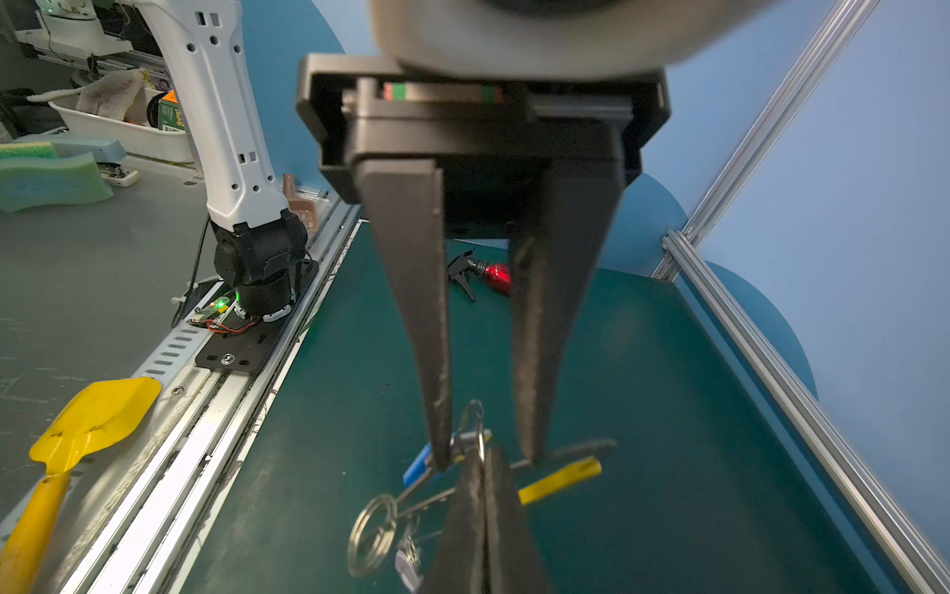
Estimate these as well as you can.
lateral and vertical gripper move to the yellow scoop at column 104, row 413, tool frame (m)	left by 0.353 and down by 0.159
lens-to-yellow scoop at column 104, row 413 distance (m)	0.314
